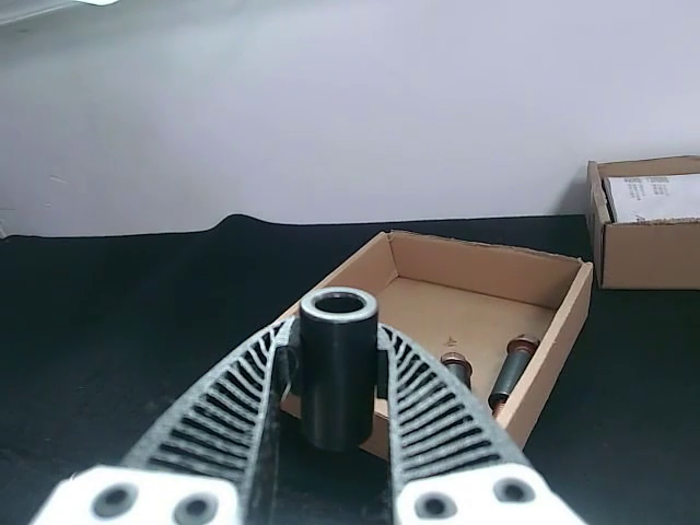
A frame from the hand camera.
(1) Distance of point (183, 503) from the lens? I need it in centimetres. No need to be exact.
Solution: 7
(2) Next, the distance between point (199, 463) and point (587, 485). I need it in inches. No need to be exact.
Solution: 8
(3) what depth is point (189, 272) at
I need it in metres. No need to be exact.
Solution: 0.49
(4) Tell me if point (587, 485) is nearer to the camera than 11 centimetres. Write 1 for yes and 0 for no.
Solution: 0
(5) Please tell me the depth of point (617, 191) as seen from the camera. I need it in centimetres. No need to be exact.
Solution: 39
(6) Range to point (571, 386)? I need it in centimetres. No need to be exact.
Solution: 28
